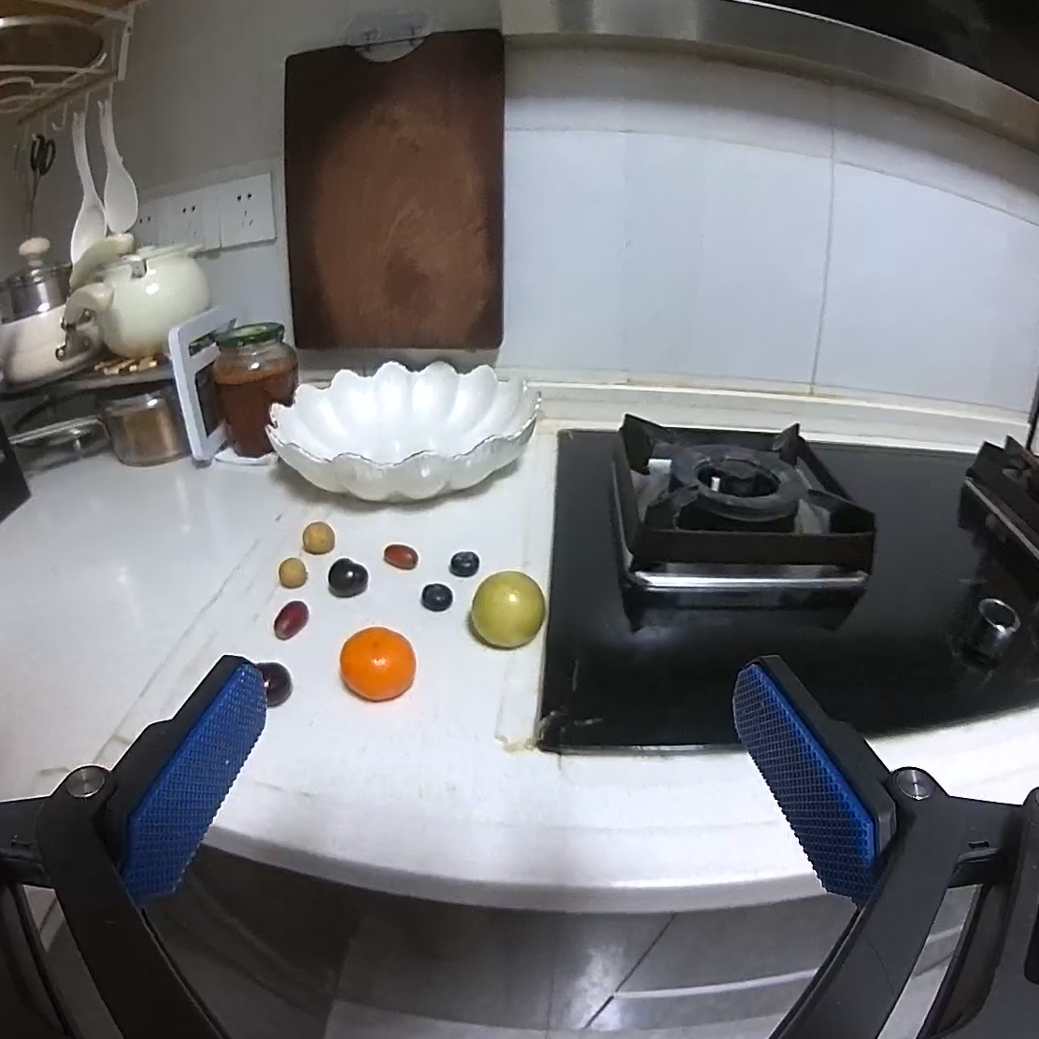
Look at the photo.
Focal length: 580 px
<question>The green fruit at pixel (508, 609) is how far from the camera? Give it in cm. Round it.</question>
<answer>35 centimeters.</answer>
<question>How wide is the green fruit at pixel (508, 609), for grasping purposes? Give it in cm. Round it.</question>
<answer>5 centimeters.</answer>
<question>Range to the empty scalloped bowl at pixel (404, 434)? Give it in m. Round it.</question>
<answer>0.66 meters.</answer>
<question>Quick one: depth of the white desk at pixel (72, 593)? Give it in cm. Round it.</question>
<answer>40 centimeters.</answer>
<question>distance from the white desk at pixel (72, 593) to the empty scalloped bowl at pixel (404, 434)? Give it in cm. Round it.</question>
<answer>40 centimeters.</answer>
